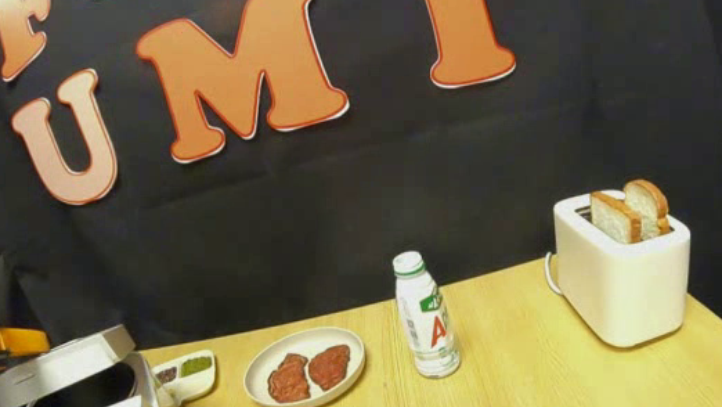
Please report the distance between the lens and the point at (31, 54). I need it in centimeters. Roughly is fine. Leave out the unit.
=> 78
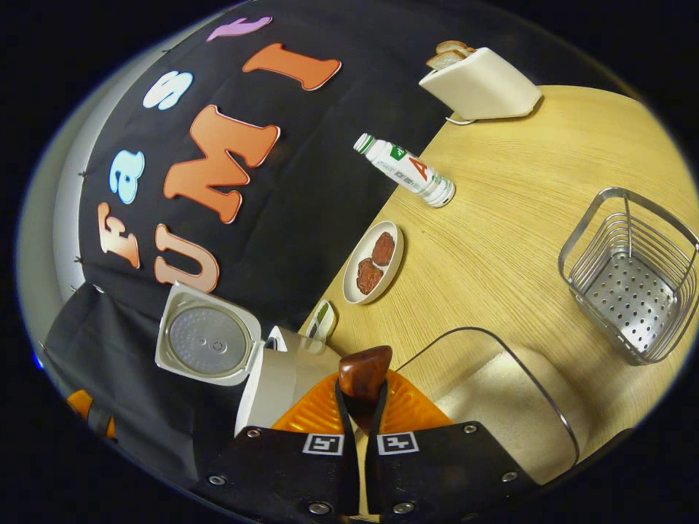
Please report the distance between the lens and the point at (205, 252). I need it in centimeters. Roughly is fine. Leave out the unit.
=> 75
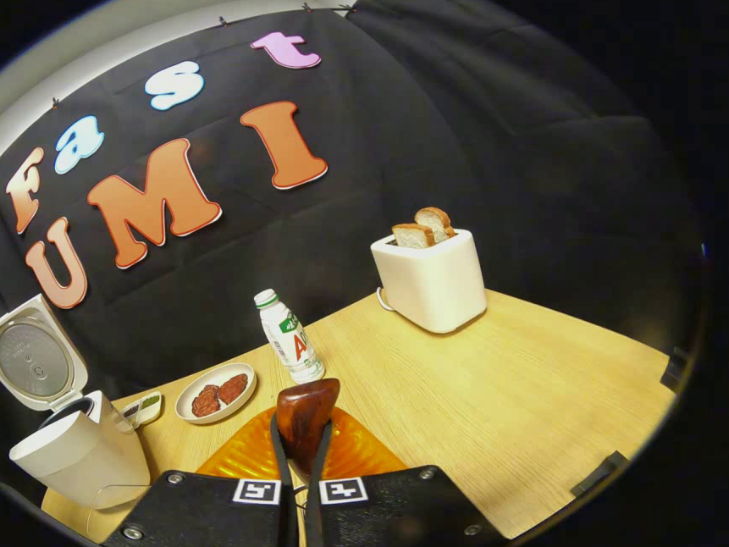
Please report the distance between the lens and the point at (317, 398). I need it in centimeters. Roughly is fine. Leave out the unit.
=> 11
